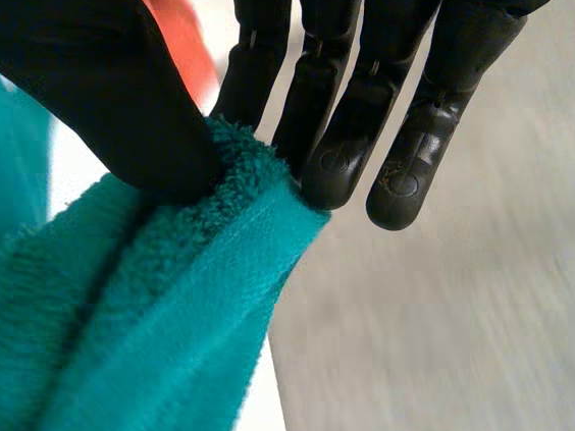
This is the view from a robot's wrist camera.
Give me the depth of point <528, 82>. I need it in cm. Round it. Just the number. 64
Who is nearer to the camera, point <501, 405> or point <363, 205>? point <501, 405>
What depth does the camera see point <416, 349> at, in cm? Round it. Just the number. 56
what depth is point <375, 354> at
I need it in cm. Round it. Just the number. 58
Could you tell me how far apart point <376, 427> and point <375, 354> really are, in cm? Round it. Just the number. 10
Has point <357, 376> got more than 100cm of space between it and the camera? nope
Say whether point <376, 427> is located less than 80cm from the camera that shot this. yep
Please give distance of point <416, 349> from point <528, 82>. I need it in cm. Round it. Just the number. 45
